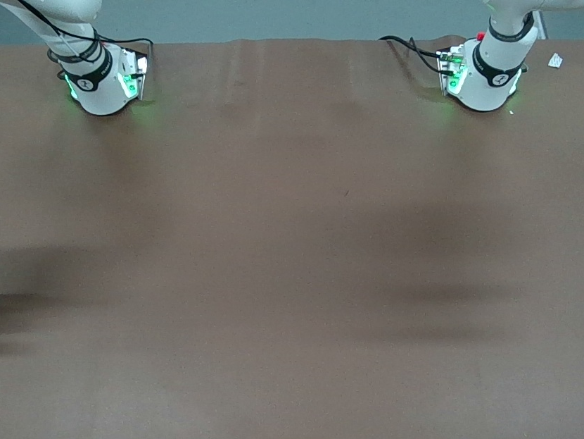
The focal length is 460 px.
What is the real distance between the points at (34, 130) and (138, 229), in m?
0.442
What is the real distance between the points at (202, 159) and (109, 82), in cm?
31.1
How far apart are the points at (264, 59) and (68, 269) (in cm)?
78.8
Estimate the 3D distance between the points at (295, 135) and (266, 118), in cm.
9.9
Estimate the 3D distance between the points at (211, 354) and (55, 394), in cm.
35.6
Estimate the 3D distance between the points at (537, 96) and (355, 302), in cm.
79.2
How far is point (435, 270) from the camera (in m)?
1.118
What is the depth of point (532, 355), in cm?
104.2
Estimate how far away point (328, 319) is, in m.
1.079
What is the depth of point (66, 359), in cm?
106.1
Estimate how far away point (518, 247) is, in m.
1.138
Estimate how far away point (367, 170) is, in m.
1.220
